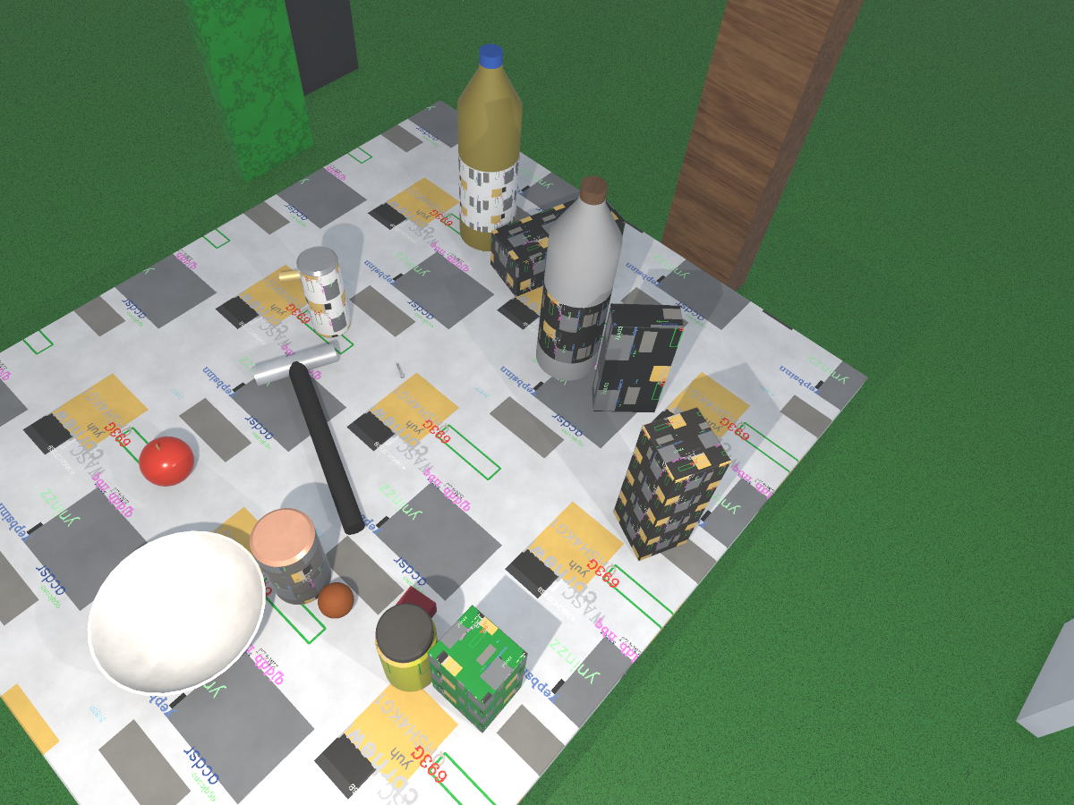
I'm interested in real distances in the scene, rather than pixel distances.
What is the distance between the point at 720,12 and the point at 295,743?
346.2 cm

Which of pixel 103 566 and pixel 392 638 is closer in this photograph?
pixel 392 638

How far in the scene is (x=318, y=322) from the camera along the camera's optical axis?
107.7 centimetres

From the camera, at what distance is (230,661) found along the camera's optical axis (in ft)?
2.693

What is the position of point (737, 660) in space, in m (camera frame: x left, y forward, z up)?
(-0.469, 1.819, -0.603)

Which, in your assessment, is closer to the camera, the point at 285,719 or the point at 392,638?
the point at 392,638

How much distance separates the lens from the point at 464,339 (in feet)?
3.680

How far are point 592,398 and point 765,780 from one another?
3.611ft

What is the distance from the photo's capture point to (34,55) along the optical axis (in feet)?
9.514

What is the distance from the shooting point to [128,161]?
2618 millimetres

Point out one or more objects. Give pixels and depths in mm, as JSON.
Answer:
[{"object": "bottle", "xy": [578, 283], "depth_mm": 930}]

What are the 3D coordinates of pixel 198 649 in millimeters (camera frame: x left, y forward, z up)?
(370, 852, -271)

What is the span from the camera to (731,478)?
1.023 metres

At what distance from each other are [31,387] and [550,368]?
27.10 inches

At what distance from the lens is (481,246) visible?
1215mm

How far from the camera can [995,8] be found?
357.6cm

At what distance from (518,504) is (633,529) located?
14.8 cm
